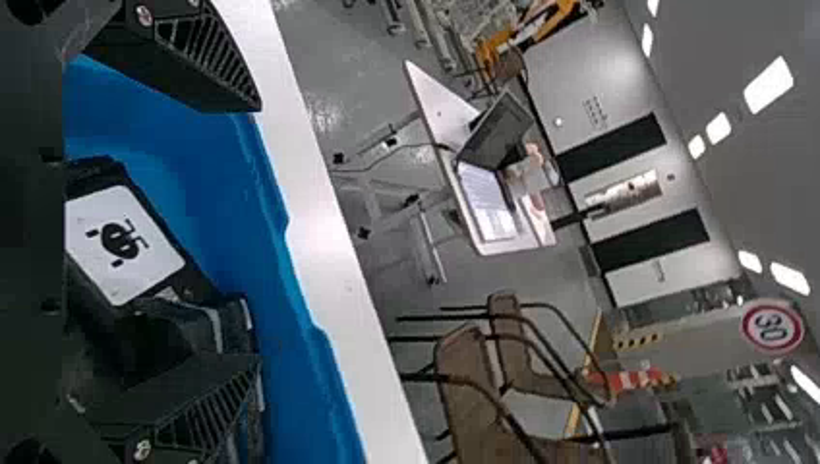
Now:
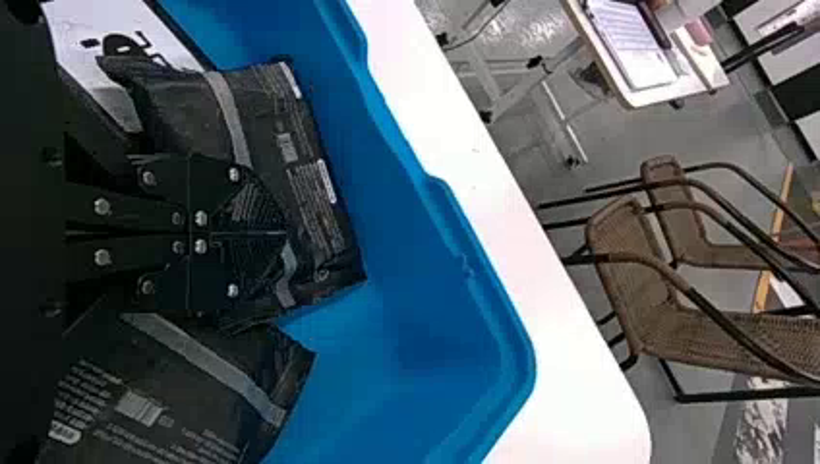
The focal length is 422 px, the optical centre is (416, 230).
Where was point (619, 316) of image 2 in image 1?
[453, 434]
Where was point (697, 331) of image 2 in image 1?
[514, 455]
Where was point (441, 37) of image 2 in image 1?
[338, 156]
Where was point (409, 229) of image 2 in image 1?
[290, 366]
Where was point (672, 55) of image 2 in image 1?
[516, 215]
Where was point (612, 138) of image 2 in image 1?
[468, 265]
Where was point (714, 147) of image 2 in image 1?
[547, 286]
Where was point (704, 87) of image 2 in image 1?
[537, 245]
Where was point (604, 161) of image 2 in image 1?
[459, 284]
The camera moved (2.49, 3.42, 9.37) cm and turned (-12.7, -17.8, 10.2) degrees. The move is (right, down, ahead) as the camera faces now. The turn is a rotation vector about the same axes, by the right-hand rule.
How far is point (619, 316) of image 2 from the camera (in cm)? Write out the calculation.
Match in image 1: (453, 434)
Lens distortion: small
With the camera's turn undone = (453, 434) rotated by (12.7, 17.8, -10.2) degrees = (614, 319)
Disparity in x = 614 - 619 = -5 px, too small to triangulate
Estimated depth: about 110.8 cm
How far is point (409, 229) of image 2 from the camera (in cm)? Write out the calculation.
Match in image 1: (290, 366)
Lens distortion: small
With the camera's turn undone = (290, 366) rotated by (12.7, 17.8, -10.2) degrees = (443, 272)
Disparity in y = 272 - 229 = 43 px
Pixels from centre = 272 - 230 = 42 px
Depth = (focal length * move down - pixels from centre * move ahead) / disparity = (422 * 3.42 - 42 * 9.37) / 43 = (1443.24 - 393.54) / 43 = 1049.7 / 43 = 24.4 cm
